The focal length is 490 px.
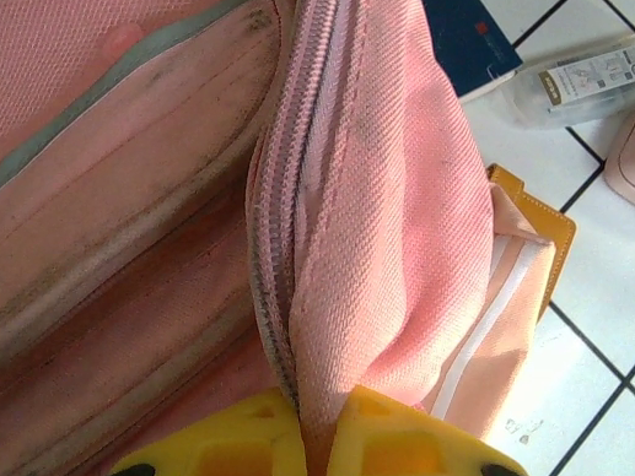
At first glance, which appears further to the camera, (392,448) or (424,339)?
(424,339)

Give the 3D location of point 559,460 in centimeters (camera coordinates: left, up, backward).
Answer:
(-14.2, -13.1, -29.0)

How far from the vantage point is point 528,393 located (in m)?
0.294

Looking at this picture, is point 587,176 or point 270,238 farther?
point 587,176

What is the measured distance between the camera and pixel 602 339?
1.012 feet

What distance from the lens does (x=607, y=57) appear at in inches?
13.06

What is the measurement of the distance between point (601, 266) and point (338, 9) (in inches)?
11.57

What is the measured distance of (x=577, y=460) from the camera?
292 mm

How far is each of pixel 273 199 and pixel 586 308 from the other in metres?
0.292

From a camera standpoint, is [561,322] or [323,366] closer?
[323,366]

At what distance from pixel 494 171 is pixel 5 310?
26.4cm

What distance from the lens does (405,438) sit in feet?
0.236

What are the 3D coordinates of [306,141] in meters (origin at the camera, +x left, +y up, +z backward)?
(0.002, 0.017, -0.085)

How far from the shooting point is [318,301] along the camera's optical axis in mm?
79

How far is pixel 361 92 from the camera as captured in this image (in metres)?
0.089

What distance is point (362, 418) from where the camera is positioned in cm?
7.4

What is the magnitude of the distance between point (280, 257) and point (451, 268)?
42 mm

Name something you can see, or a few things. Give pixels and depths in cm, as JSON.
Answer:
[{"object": "zip", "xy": [286, 234], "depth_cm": 8.2}]
